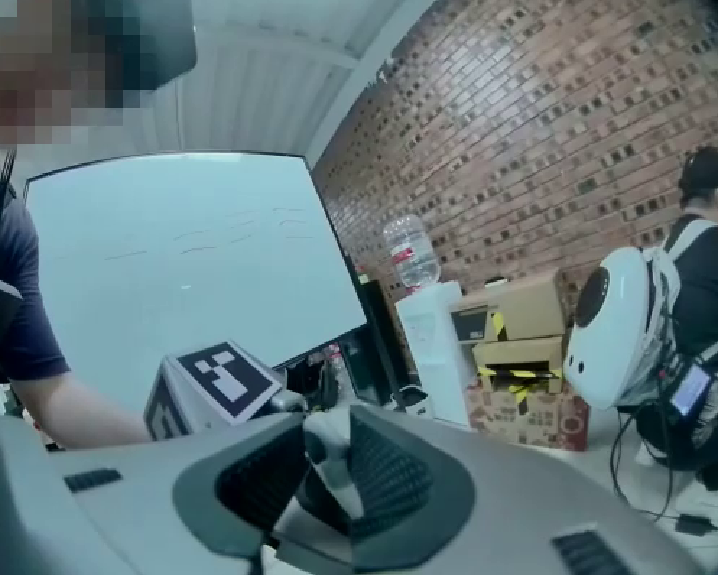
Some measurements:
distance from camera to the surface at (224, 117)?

149.3 cm

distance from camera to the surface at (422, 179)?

138.6 cm

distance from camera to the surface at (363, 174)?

175.6 cm

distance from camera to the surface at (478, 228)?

121.2 cm

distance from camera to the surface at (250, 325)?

63.4 cm

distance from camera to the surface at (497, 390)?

91.0 cm

